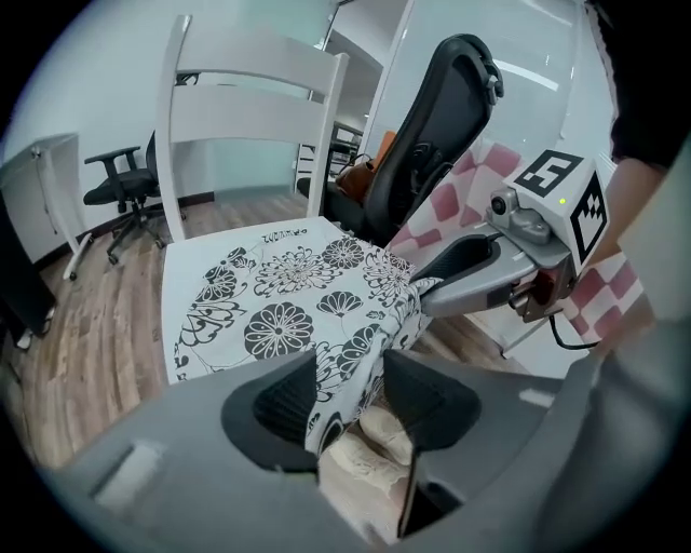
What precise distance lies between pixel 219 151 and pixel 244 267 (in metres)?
1.64

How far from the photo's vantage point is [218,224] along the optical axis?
3.399 feet

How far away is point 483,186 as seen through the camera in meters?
0.26

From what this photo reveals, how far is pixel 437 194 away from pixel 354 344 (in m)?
0.36

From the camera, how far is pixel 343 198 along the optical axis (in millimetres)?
582

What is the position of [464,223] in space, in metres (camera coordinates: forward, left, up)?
(0.311, -0.266, 0.111)

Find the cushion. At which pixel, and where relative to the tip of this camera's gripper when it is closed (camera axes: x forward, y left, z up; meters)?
(282,302), offset (0.088, 0.091, 0.014)

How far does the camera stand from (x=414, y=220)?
1.229ft

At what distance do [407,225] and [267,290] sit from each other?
350 millimetres

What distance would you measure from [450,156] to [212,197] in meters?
1.88

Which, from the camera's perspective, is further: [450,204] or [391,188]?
[391,188]

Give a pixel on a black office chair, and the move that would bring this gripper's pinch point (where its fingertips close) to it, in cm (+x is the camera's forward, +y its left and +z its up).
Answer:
(432, 130), offset (23.7, -24.0, 46.6)

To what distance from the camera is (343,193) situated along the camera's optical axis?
637mm

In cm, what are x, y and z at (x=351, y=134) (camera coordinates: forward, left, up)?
(213.9, -7.2, 221.1)

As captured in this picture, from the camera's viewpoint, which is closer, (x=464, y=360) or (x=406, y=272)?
(x=406, y=272)

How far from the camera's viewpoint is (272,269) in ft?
0.83

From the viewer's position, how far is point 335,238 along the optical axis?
1.141 feet

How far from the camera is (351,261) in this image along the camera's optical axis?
319mm

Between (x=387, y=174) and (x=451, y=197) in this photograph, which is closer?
(x=451, y=197)
